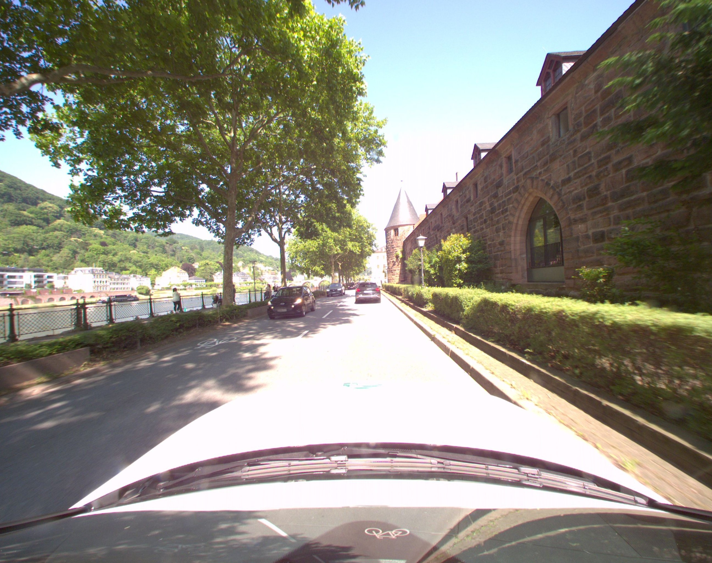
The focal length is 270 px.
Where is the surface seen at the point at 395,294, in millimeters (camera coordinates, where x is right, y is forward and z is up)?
(2855, 21781, -1192)

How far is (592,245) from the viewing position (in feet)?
31.7

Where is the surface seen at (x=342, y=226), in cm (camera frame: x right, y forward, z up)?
(-197, 2842, 561)

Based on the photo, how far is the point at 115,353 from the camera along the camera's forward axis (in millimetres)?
6407

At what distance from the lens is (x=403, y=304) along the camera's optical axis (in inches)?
582

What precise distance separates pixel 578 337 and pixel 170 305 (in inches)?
810

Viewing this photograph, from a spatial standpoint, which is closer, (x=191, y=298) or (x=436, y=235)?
(x=191, y=298)

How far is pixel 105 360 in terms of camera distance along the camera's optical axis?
5.99m

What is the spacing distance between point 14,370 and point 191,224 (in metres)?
20.2

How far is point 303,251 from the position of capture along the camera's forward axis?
50.4m

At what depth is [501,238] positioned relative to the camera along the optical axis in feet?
52.0

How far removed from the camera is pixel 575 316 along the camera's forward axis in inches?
118

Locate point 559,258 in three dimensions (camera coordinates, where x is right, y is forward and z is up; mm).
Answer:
(8985, 12089, 953)

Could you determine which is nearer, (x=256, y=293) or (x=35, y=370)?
(x=35, y=370)

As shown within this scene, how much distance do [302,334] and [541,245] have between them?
12.3 meters

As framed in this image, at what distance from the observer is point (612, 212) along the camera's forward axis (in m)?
8.83

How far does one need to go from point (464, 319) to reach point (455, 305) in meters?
0.60

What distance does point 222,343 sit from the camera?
295 inches

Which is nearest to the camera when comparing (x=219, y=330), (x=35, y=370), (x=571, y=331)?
(x=571, y=331)

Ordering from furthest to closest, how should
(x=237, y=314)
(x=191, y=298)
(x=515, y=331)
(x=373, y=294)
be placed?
1. (x=191, y=298)
2. (x=373, y=294)
3. (x=237, y=314)
4. (x=515, y=331)

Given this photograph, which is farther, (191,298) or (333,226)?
(333,226)

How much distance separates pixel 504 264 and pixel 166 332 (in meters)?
16.4

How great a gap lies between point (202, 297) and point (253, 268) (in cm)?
448
